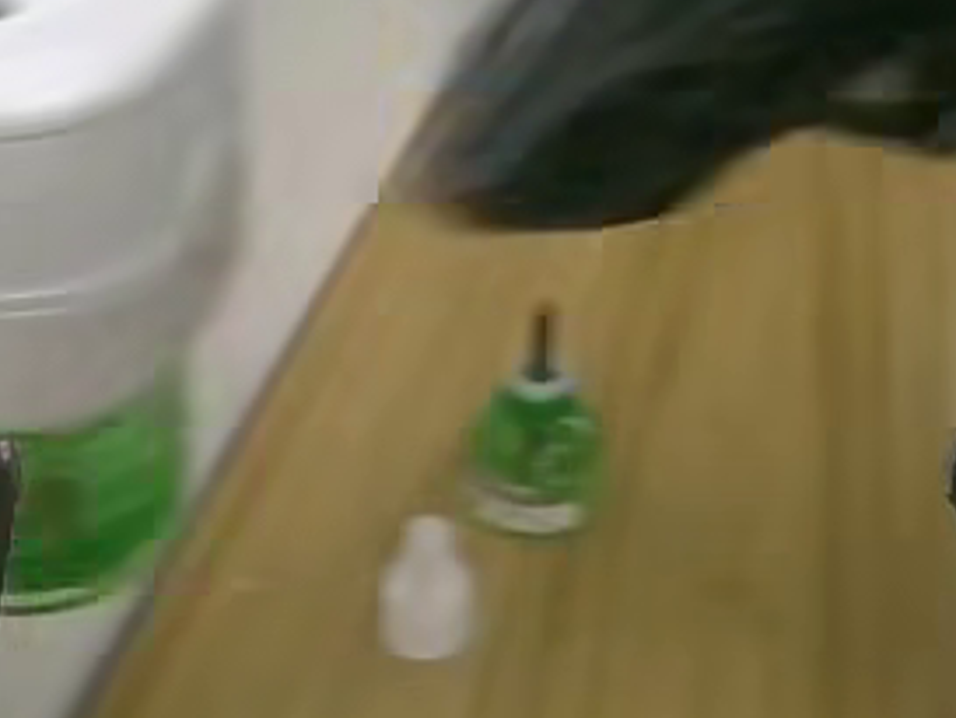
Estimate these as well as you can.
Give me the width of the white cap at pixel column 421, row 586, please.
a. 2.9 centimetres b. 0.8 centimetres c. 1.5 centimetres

a

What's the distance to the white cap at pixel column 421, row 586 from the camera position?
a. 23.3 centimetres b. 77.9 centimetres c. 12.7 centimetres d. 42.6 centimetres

d

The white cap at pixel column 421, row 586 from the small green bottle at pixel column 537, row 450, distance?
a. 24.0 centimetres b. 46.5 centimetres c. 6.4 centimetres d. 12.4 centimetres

c

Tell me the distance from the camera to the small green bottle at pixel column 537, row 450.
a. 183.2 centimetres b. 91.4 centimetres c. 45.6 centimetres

c

